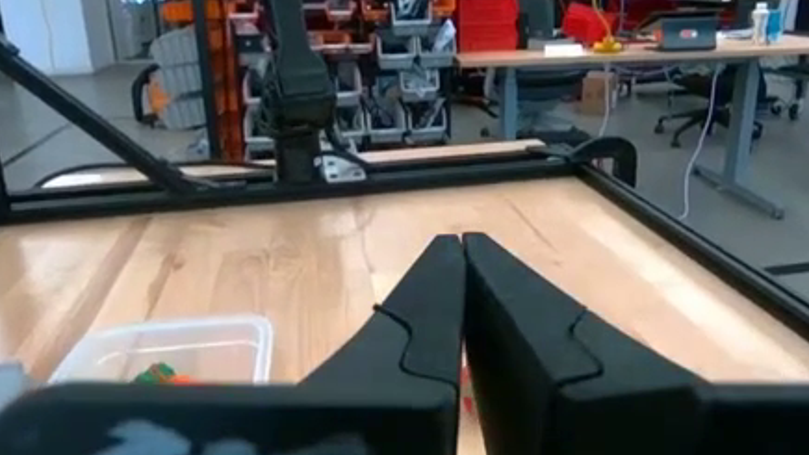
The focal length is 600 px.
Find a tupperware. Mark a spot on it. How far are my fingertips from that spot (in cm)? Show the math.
Where the fingertips would meet: at (459, 258), depth: about 10.9 cm
Tupperware: at (166, 350), depth: about 38.9 cm
Forward = object depth - fingertip depth = 38.9 - 10.9 = 28.0 cm
Right of the fingertips: about -16.5 cm
Down from the fingertips: about 10.8 cm
Total distance = sqrt(forward^2 + right^2 + down^2) = sqrt(28.0^2 + (-16.5)^2 + 10.8^2) = 34.2 cm
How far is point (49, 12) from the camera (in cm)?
511.5
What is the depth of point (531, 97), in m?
3.474
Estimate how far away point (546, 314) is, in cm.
7.2
